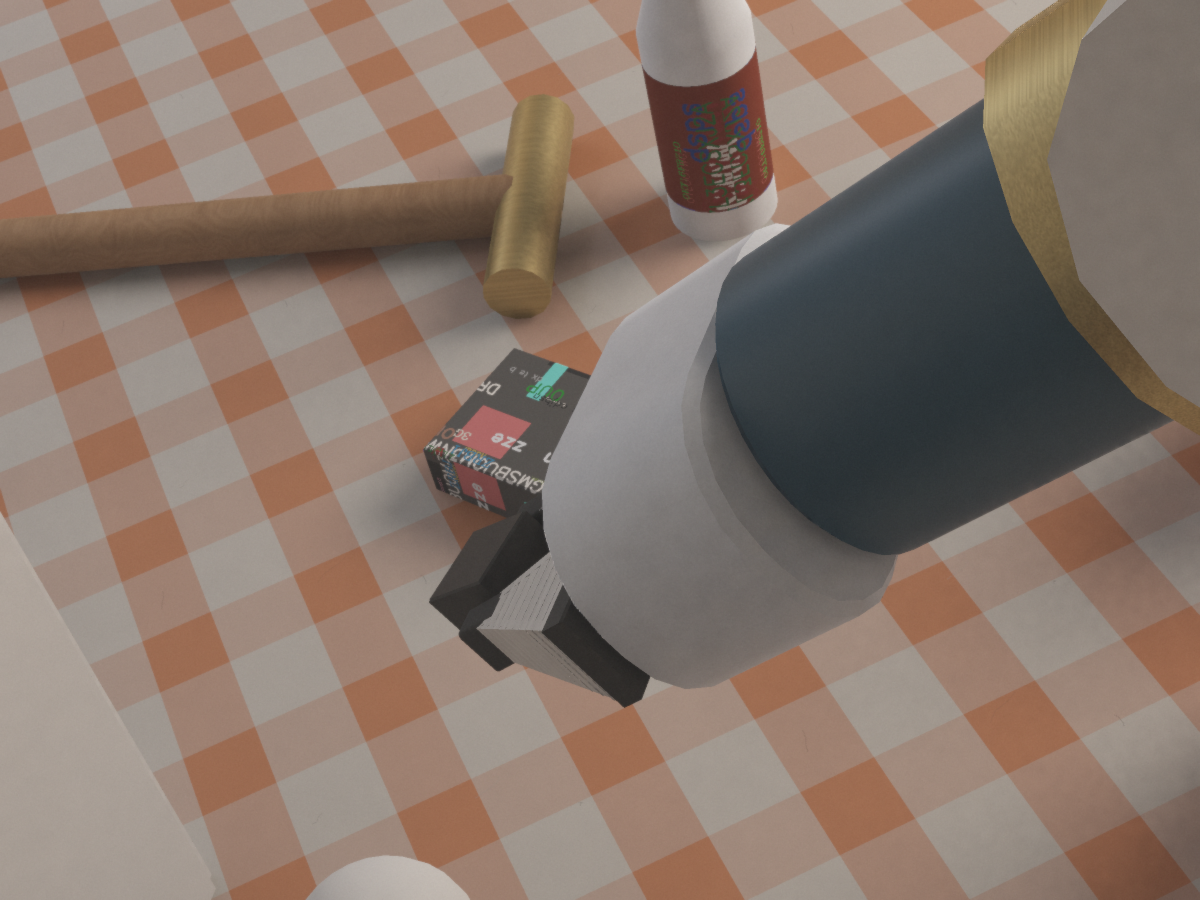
1. Let me know the depth of the hammer at (340, 221).
32.5 in.
2. point (498, 386) or point (1, 158) nearer to camera
Point (498, 386).
3. Quick check: how far is point (111, 216) from the hammer at (340, 221)?
4.0 in.
4. Which is closer: point (568, 411), point (111, 216)?
Point (568, 411).
5. Depth of point (505, 703) from the viewer?
26.2 in.
6. Estimate the camera's range to point (364, 626).
27.6 in.
7. Say how far point (568, 411) is from point (498, 386).
1.2 in.
